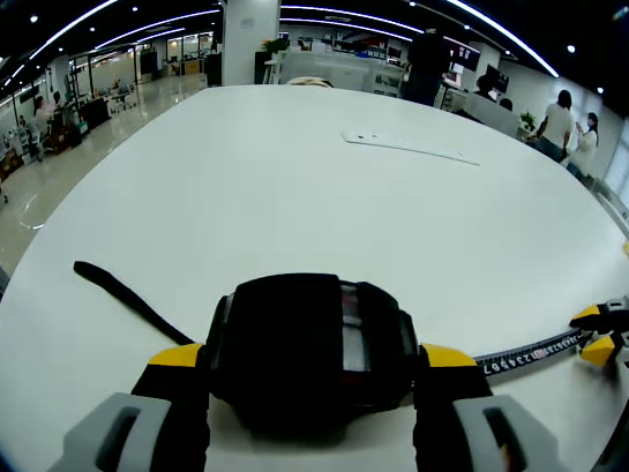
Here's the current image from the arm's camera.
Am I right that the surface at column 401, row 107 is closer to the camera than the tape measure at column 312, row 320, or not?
nope
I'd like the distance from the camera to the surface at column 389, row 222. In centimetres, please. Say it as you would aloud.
twenty-four centimetres
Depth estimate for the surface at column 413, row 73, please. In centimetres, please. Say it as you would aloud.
two hundred seventeen centimetres
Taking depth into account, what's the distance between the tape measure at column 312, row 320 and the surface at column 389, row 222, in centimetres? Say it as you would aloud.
nineteen centimetres
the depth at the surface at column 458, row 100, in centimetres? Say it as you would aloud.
three hundred five centimetres
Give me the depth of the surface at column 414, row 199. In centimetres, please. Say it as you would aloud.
twenty-seven centimetres
